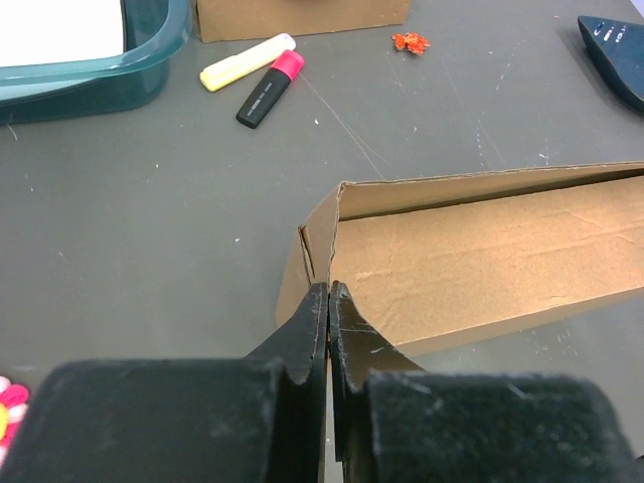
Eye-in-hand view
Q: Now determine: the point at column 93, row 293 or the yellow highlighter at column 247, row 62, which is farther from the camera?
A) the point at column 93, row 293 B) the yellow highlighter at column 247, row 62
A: B)
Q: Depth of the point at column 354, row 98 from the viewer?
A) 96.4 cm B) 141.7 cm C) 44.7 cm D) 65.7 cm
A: C)
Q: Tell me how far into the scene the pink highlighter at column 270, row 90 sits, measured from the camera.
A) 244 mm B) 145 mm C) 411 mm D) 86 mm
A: C)
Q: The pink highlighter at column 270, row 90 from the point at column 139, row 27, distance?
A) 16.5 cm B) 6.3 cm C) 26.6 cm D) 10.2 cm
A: A)
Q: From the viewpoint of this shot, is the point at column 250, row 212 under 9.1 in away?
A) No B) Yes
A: A)
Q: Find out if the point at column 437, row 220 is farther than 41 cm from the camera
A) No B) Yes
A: A)
